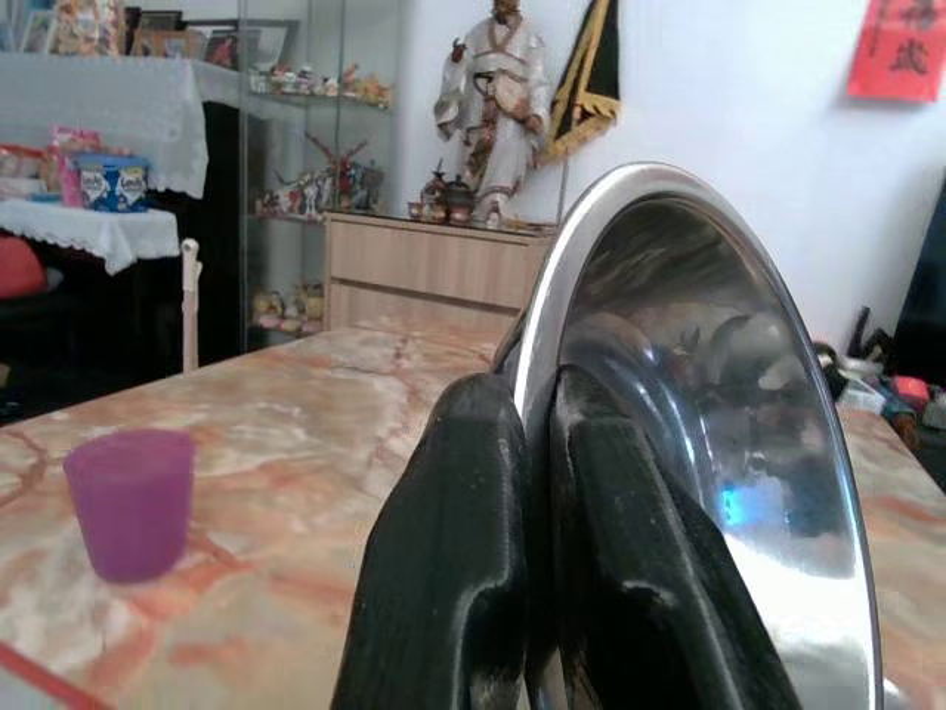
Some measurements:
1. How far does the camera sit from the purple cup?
13.9 in.
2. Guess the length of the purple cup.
3.8 in.
